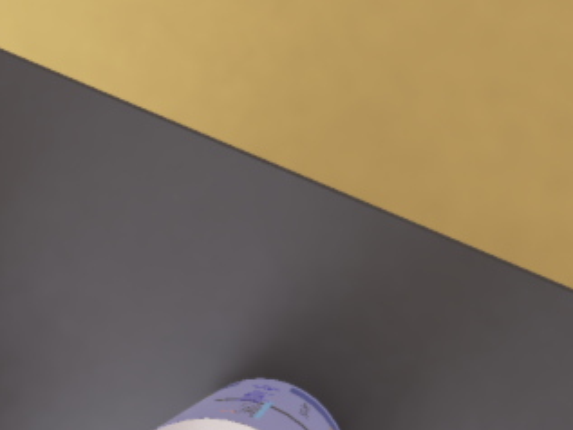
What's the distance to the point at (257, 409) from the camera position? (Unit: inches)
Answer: 9.1 inches
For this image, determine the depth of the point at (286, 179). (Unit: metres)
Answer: 0.318 metres
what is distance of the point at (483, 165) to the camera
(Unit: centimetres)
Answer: 100.9 centimetres
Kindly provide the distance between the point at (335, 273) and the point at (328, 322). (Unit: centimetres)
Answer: 2.2 centimetres
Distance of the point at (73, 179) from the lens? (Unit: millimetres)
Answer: 330 millimetres
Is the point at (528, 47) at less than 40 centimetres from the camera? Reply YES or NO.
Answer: NO
